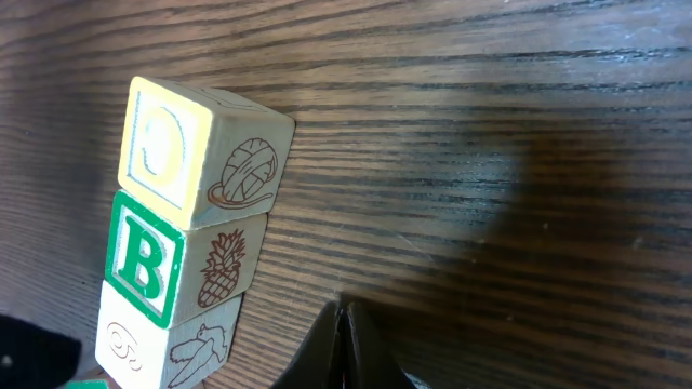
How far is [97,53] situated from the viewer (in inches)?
5.57

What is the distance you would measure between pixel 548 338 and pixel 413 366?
3.4 cm

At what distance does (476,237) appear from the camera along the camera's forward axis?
3.15 inches

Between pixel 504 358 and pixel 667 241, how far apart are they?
0.040 m

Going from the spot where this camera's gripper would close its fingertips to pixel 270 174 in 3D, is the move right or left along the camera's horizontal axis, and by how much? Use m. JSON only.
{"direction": "left", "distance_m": 0.020}

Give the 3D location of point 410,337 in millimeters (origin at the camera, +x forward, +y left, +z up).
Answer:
(91, -18, -38)

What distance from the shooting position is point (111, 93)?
0.140m

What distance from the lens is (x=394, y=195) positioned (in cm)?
8.8

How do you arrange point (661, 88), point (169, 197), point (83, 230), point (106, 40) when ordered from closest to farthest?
point (661, 88) < point (169, 197) < point (106, 40) < point (83, 230)

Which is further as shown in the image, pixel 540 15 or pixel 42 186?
pixel 42 186

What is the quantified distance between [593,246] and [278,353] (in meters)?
0.093

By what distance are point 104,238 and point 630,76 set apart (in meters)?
0.188

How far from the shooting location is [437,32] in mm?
79

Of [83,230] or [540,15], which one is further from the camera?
[83,230]

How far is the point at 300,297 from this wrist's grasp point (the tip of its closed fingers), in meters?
0.017

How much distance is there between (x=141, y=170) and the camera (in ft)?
0.286

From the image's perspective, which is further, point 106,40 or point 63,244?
point 63,244

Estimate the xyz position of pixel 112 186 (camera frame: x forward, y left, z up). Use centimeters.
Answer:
(14.7, 9.7, 0.3)

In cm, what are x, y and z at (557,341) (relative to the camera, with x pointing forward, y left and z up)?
(7.5, -4.6, -3.2)

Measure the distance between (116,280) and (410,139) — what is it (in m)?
0.090

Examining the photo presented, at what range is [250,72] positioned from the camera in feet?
0.346

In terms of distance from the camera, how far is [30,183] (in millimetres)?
183

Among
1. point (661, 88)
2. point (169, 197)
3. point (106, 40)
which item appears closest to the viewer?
point (661, 88)

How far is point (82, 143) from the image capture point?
6.09 inches

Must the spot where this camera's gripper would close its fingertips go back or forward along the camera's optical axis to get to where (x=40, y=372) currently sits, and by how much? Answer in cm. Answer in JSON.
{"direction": "forward", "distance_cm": 3.0}

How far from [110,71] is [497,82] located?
143mm

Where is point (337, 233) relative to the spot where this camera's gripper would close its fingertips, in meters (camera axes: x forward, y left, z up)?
(0.003, 0.001, 0.024)
